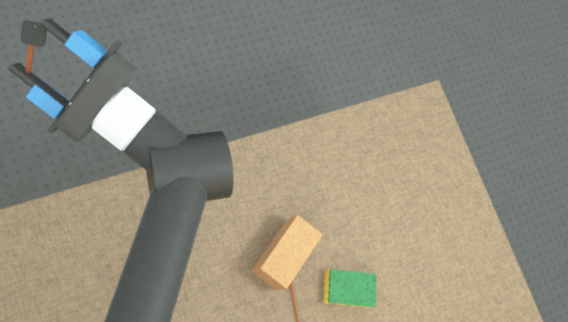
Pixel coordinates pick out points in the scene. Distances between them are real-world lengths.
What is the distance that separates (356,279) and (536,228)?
4.037 ft

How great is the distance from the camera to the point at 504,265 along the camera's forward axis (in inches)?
42.78

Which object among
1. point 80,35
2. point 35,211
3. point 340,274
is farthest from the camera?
point 340,274

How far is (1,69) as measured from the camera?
1.537 meters

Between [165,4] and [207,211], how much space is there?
100.5cm

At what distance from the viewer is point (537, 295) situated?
73.56 inches

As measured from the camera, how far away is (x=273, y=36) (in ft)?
5.960

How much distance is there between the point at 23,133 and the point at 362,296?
1056mm

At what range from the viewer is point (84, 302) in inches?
33.46

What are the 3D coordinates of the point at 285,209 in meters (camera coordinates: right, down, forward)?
(0.003, 0.085, 0.982)

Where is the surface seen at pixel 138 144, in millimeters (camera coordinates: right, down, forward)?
(-161, -18, 616)

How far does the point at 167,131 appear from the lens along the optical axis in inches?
24.72

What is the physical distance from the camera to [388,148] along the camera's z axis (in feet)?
3.525

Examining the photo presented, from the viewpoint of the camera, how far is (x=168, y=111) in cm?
164.9

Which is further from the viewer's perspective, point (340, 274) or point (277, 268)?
point (340, 274)

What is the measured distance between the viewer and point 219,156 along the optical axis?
631 millimetres

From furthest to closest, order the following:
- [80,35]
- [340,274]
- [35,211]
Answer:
[340,274] > [35,211] > [80,35]

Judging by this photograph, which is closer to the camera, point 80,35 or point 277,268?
point 80,35

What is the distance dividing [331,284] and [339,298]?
27 mm

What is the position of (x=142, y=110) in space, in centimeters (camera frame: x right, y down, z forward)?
(-15.8, -5.6, 62.1)

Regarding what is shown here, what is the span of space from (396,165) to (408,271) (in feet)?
0.650

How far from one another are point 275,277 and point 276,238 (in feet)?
0.257
